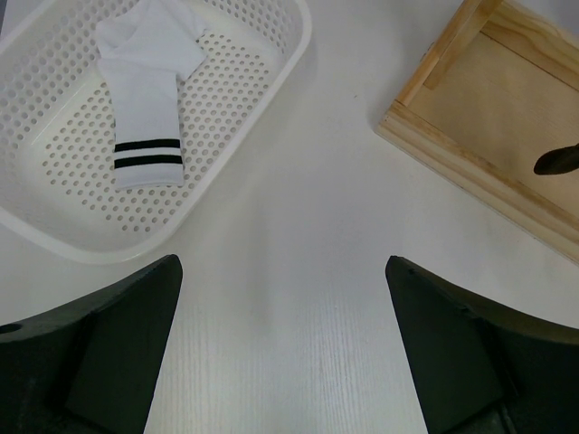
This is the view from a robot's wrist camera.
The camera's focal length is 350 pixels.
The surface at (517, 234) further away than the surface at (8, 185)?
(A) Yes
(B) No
A
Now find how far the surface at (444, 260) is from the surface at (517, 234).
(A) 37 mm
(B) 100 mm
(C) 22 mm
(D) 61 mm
B
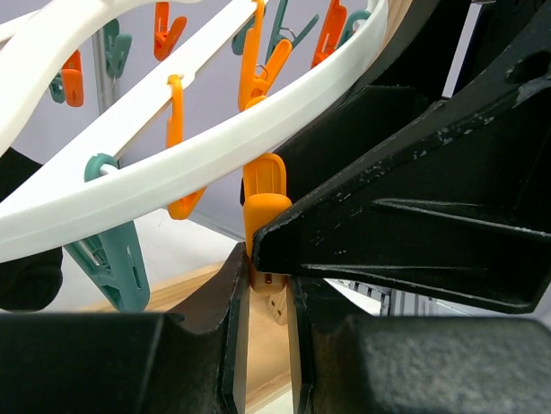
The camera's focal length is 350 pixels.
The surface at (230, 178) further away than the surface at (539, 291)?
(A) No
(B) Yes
B
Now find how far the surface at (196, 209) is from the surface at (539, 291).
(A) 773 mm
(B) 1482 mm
A
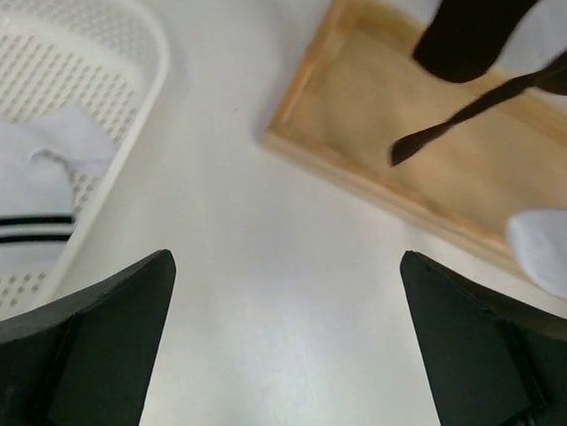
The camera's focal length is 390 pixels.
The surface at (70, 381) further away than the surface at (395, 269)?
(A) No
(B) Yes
A
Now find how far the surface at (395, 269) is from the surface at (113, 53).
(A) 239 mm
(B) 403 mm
B
